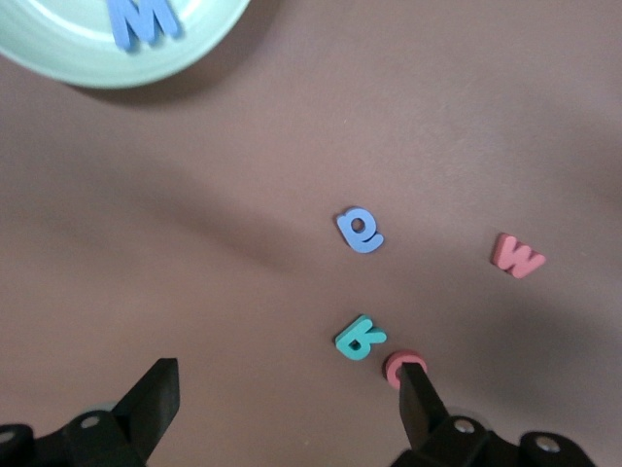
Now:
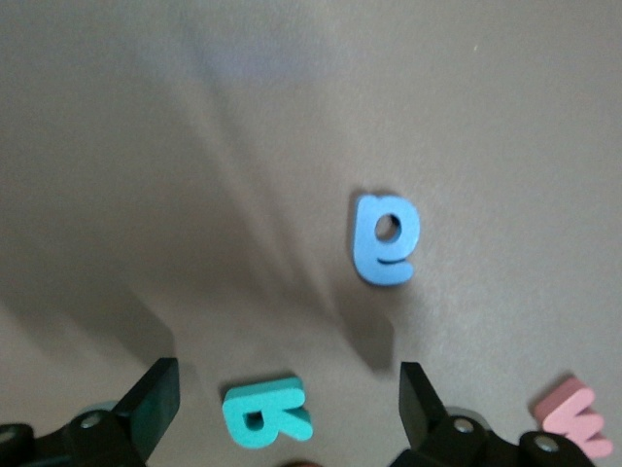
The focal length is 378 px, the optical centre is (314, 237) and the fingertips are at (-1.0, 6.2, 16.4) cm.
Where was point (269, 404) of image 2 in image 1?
[357, 333]
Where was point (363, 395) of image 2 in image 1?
[398, 303]
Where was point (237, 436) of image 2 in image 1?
[352, 356]
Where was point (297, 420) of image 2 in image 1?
[375, 334]
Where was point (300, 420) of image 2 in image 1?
[377, 333]
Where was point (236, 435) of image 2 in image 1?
[351, 356]
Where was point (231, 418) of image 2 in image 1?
[344, 350]
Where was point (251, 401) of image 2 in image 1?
[348, 337]
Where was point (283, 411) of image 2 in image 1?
[365, 333]
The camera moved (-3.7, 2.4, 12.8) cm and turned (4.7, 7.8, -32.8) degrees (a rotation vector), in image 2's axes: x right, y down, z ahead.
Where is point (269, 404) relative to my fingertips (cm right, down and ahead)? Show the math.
In image 1: (357, 333)
Lens distortion: small
With the camera's turn undone = (357, 333) rotated by (-4.7, -7.8, 32.8) degrees = (239, 359)
Disparity in y = 359 − 404 = -45 px
Pixels from centre = 359 − 237 = 122 px
Depth = (focal length × move down − pixels from centre × move ahead) / disparity = (378 × 2.4 − 122 × 12.8) / (-45) = (907.2 − 1561.6) / (-45) = -654.4 / (-45) = 14.5 cm
Right of the camera = (x − centre x) × depth / focal length = (269 − 314) × 14.5 / 378 = -1.7 cm
Down from the camera = (y − centre y) × depth / focal length = (404 − 237) × 14.5 / 378 = 6.4 cm
Offset = (right, down, depth) − fingertips = (-1.7, 6.4, 14.5) − (-1.0, 6.2, 16.4) = (-0.7, 0.2, -1.9) cm
Between the fingers? yes
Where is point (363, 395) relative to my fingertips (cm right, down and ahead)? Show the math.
In image 1: (398, 303)
Lens distortion: small
With the camera's turn undone = (398, 303) rotated by (-4.7, -7.8, 32.8) degrees = (291, 354)
Disparity in x = 291 − 363 = -72 px
Pixels from centre = 291 − 314 = -23 px
Depth = (focal length × move right − pixels from centre × move ahead) / disparity = (378 × (-3.7) − (-23) × 12.8) / (-72) = (-1398.6 − (-294.4)) / (-72) = -1104.2 / (-72) = 15.3 cm
Right of the camera = (x − centre x) × depth / focal length = (363 − 314) × 15.3 / 378 = 2.0 cm
Down from the camera = (y − centre y) × depth / focal length = (395 − 237) × 15.3 / 378 = 6.4 cm
Offset = (right, down, depth) − fingertips = (2.0, 6.4, 15.3) − (-1.0, 6.2, 16.4) = (3.0, 0.2, -1.1) cm
Between the fingers? maybe
